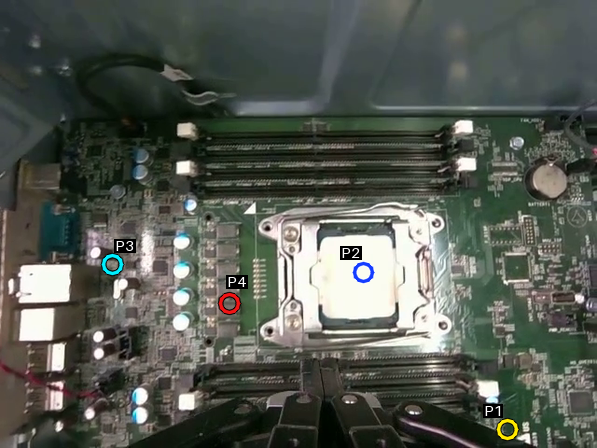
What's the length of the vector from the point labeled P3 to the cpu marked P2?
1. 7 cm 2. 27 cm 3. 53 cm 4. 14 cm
4.
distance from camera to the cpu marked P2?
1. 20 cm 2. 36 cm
1.
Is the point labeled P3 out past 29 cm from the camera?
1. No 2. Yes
1.
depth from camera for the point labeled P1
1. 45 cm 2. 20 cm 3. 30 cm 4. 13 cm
2.
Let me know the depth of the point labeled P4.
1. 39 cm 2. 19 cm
2.
